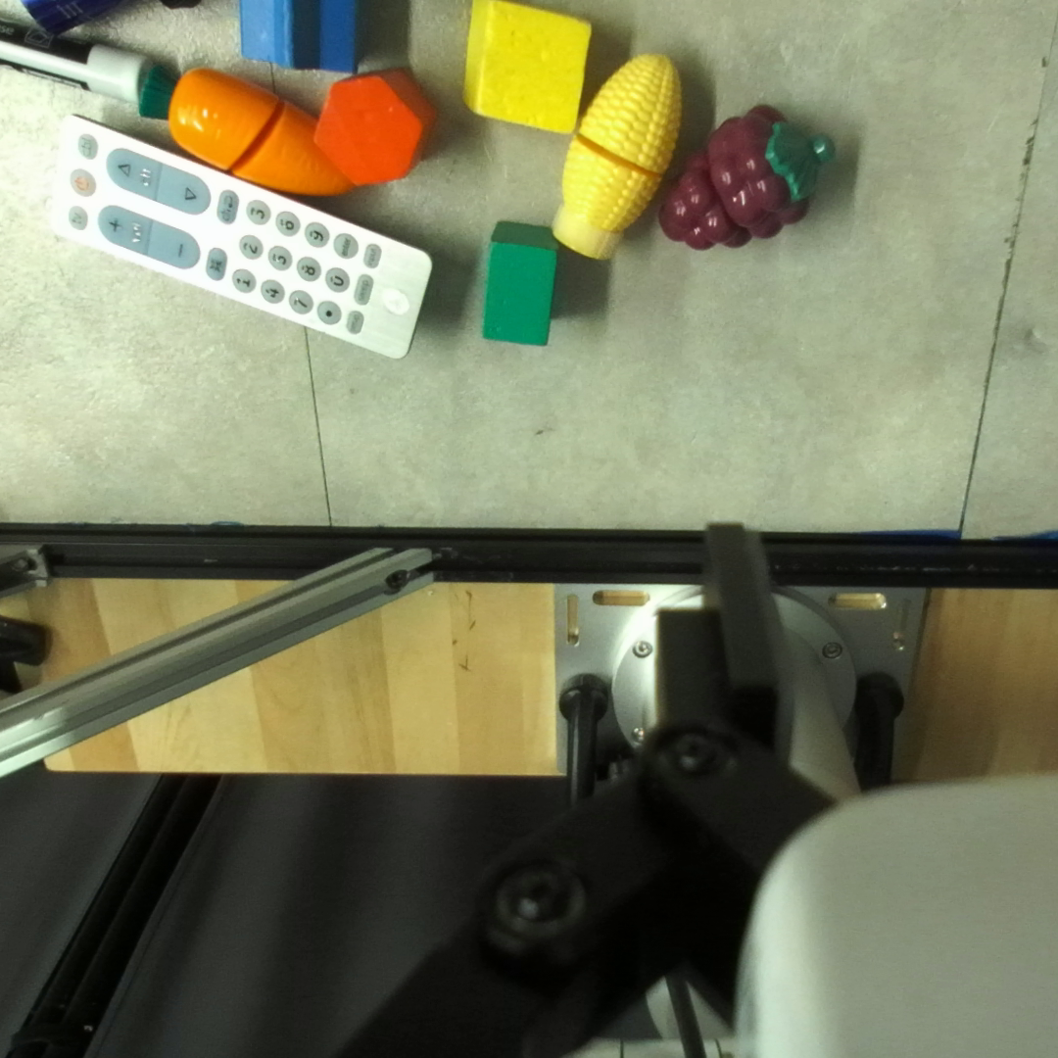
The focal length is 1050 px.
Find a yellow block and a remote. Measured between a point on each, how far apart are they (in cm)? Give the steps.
Yellow block: pixel (527, 45), depth ≈ 38.2 cm
Remote: pixel (180, 218), depth ≈ 41.8 cm
Offset across the image ≈ 15.1 cm
Depth offset = 41.8 - 38.2 = 3.6 cm
Distance = sqrt(offset across the image^2 + depth offset^2) = sqrt(15.1^2 + 3.6^2) = 15.5 cm
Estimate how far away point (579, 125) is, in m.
0.404
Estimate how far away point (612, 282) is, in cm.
45.3
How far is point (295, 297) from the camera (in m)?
0.429
